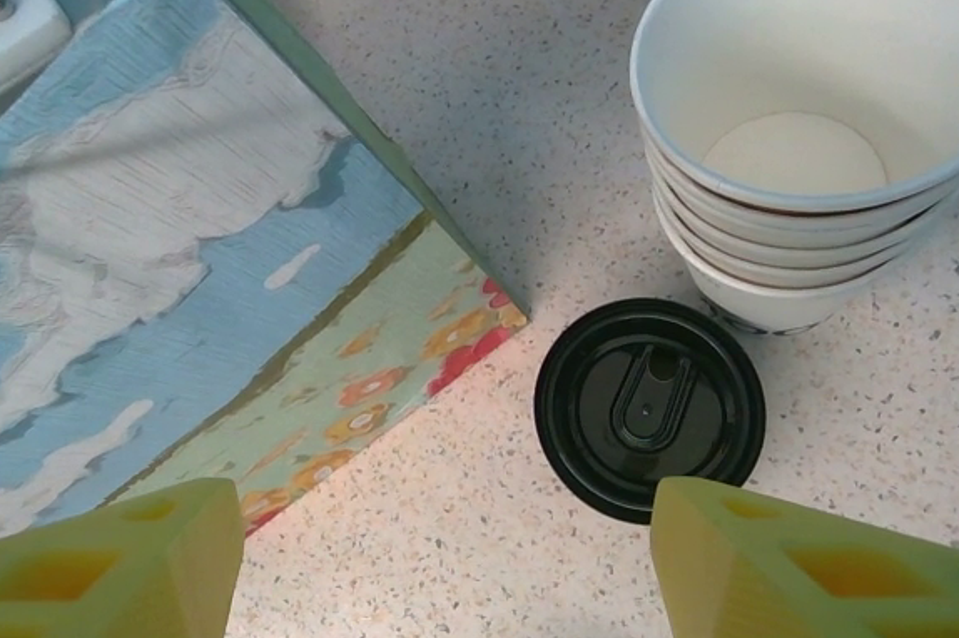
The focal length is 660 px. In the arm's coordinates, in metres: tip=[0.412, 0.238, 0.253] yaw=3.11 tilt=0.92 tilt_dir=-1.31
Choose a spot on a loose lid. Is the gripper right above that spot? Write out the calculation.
Loose lid: pixel (652, 410)
Going straight down, the gripper lands at: (627, 534)
Error right in the image ≈ 0.019 m
Error up in the image ≈ 0.049 m
Image right, in the arm's axes = (cos(yaw), sin(yaw)) = (cos(3.11), sin(3.11)) = (-1.000, 0.032)
Image up, in the arm's axes = (-sin(yaw), cos(yaw)) = (-0.032, -1.000)
Move = error right * image right + error up * image up = 0.019 * (-1.000, 0.032) + 0.049 * (-0.032, -1.000) = (-0.021, -0.048) m
Target = tip + move = (0.412, 0.238) + (-0.021, -0.048) = (0.391, 0.190) m
Distance to move = sqrt((-0.021)^2 + (-0.048)^2) = 0.052 m
Lined up (within 0.02 m)? 0.052 >= 0.02, so no
